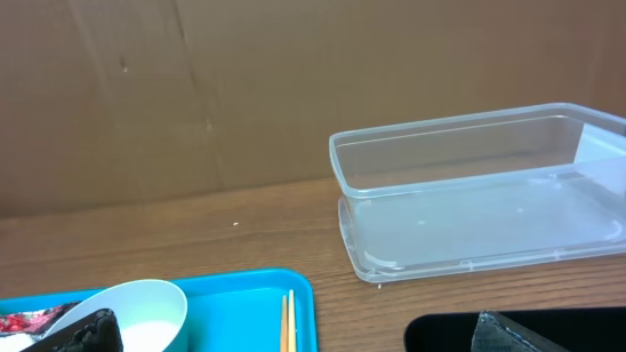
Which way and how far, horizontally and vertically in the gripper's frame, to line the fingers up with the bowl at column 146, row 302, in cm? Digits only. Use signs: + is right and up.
-14.4, -17.2
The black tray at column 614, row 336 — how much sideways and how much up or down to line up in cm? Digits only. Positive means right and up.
+22.1, -12.5
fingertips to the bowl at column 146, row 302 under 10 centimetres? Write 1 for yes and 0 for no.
0
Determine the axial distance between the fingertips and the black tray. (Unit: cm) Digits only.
12.1
